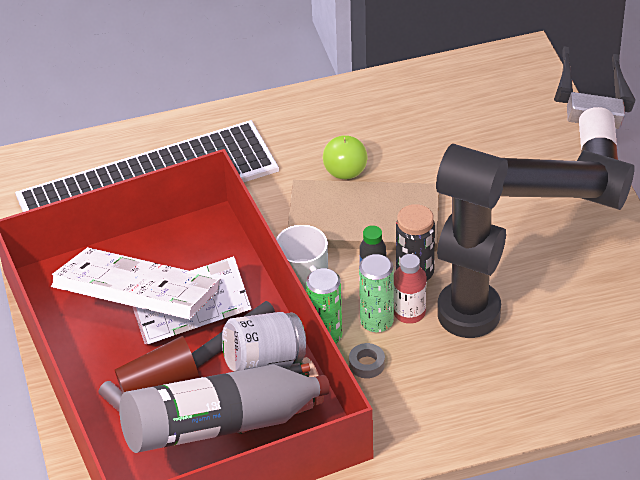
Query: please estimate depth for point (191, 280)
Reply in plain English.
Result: 9.7 ft, roughly.
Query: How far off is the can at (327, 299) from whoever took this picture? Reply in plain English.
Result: That's 9.5 ft.
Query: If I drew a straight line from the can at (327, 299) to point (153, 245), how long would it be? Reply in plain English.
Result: approx 1.3 ft
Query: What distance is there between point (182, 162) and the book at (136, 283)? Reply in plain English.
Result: Somewhere around 0.9 ft.
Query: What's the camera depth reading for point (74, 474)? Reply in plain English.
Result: The camera is 9.3 ft from point (74, 474).
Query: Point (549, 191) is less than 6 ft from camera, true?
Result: No.
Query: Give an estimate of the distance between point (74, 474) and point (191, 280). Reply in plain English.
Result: Estimated: 1.2 ft.
